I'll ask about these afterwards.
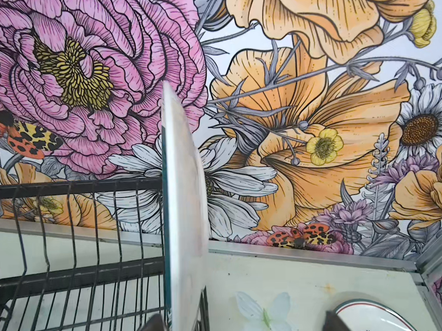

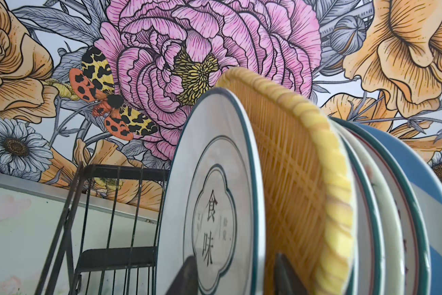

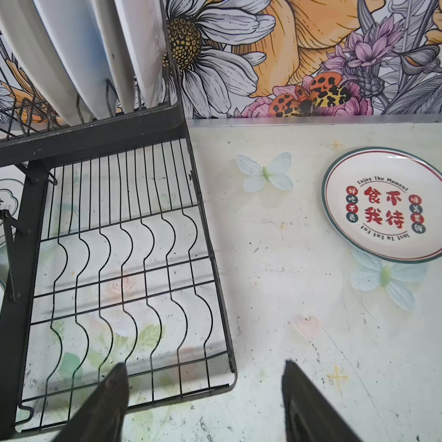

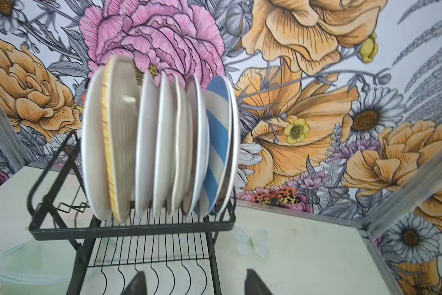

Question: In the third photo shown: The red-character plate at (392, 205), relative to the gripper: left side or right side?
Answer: Right

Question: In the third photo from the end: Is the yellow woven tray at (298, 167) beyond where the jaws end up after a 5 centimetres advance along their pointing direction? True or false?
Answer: False

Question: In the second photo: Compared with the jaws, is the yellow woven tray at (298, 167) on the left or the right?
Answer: Right

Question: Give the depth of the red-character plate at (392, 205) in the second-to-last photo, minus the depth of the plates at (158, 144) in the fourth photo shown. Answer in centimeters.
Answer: 20.4 centimetres

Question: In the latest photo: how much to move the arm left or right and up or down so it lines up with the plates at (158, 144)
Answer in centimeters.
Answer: Left: 3.6 centimetres, up: 2.2 centimetres

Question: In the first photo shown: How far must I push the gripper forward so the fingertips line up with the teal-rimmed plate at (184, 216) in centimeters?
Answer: About 4.3 centimetres

